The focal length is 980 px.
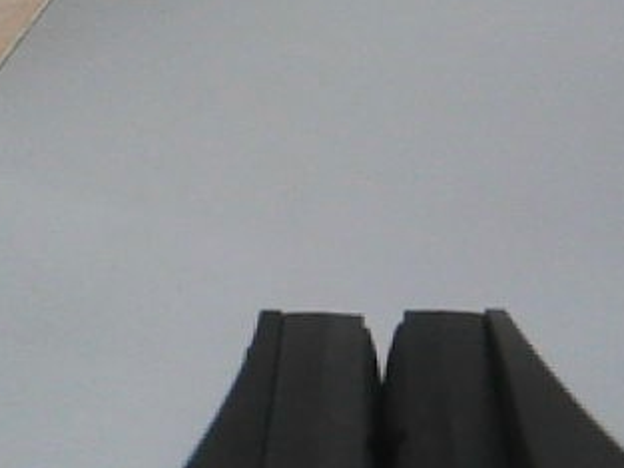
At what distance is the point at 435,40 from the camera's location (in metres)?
2.17

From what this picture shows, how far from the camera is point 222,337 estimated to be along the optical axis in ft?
4.70

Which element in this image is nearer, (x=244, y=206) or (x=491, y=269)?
(x=491, y=269)

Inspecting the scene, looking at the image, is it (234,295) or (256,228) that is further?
(256,228)

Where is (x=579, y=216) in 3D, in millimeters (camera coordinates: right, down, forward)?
(448, -29, 1641)

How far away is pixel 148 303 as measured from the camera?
4.902 ft

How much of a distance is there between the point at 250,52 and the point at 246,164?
44.7 cm

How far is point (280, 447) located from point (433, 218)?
60.73 inches

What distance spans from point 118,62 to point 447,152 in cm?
75.5

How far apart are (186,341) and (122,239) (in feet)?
0.88

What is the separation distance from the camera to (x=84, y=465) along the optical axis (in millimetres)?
1263

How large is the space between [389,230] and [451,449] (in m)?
1.51

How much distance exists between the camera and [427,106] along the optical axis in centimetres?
194.1

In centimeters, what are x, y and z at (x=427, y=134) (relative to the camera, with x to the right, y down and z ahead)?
(21.9, -18.8, 185.3)

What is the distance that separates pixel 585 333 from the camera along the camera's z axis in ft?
4.65

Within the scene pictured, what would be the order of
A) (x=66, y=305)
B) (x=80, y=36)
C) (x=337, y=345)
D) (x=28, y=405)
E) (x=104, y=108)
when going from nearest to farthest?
(x=337, y=345)
(x=28, y=405)
(x=66, y=305)
(x=104, y=108)
(x=80, y=36)

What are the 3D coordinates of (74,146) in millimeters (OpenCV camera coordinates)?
(-432, -163, 1841)

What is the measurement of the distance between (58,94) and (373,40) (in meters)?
0.68

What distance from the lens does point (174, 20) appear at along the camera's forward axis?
7.452ft

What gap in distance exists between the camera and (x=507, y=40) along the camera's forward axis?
2.17 metres

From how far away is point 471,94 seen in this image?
6.478 feet

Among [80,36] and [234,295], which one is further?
[80,36]

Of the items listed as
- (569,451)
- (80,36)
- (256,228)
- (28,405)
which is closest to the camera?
(569,451)
